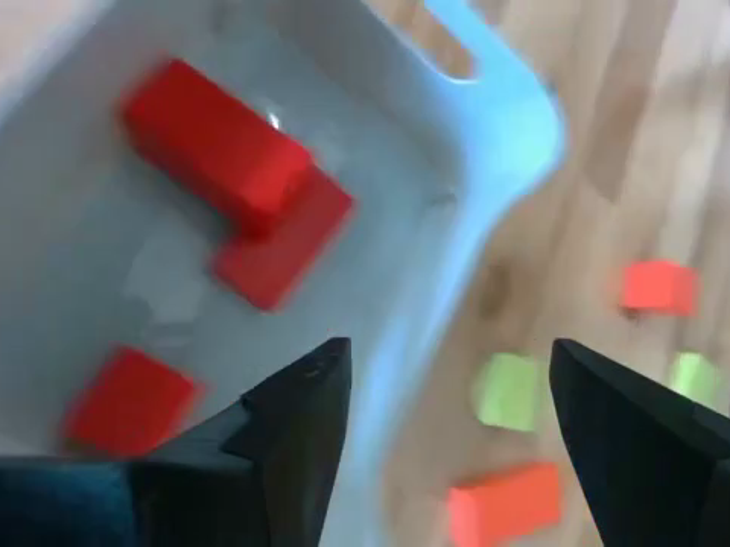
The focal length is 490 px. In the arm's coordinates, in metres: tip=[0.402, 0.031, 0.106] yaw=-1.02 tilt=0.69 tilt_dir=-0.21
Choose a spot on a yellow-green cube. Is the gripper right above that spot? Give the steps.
Yellow-green cube: at (508, 389)
Where the gripper would land: (303, 354)
Gap right in the image ≈ 0.101 m
Gap up in the image ≈ -0.019 m
Image right, in the arm's axes = (cos(yaw), sin(yaw)) = (cos(-1.02), sin(-1.02)) = (0.523, -0.852)
Image up, in the arm's axes = (-sin(yaw), cos(yaw)) = (0.852, 0.523)
Move = gap right · image right + gap up · image up = 0.101 · (0.523, -0.852) + (-0.019) · (0.852, 0.523) = (0.037, -0.096) m
Target = tip + move = (0.402, 0.031) + (0.037, -0.096) = (0.439, -0.065) m
Distance to move = √(0.037² + (-0.096)²) = 0.103 m
Lined up (within 0.02 m)? 0.103 ≥ 0.02, so no
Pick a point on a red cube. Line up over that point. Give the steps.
Red cube: at (201, 135)
Where the gripper would land: (303, 354)
Gap right in the image ≈ -0.049 m
Gap up in the image ≈ 0.075 m
Image right, in the arm's axes = (cos(yaw), sin(yaw)) = (cos(-1.02), sin(-1.02)) = (0.523, -0.852)
Image up, in the arm's axes = (-sin(yaw), cos(yaw)) = (0.852, 0.523)
Move = gap right · image right + gap up · image up = -0.049 · (0.523, -0.852) + 0.075 · (0.852, 0.523) = (0.038, 0.081) m
Target = tip + move = (0.402, 0.031) + (0.038, 0.081) = (0.440, 0.112) m
Distance to move = √(0.038² + 0.081²) = 0.089 m
Lined up before the move (within 0.02 m)? 0.089 ≥ 0.02, so no
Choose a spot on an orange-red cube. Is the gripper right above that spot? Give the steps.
Orange-red cube: at (660, 286)
Where the gripper would land: (303, 354)
Gap right in the image ≈ 0.215 m
Gap up in the image ≈ 0.039 m
Image right, in the arm's axes = (cos(yaw), sin(yaw)) = (cos(-1.02), sin(-1.02)) = (0.523, -0.852)
Image up, in the arm's axes = (-sin(yaw), cos(yaw)) = (0.852, 0.523)
Move = gap right · image right + gap up · image up = 0.215 · (0.523, -0.852) + 0.039 · (0.852, 0.523) = (0.146, -0.163) m
Target = tip + move = (0.402, 0.031) + (0.146, -0.163) = (0.548, -0.132) m
Distance to move = √(0.146² + (-0.163)²) = 0.219 m
Lined up (within 0.02 m)? 0.219 ≥ 0.02, so no
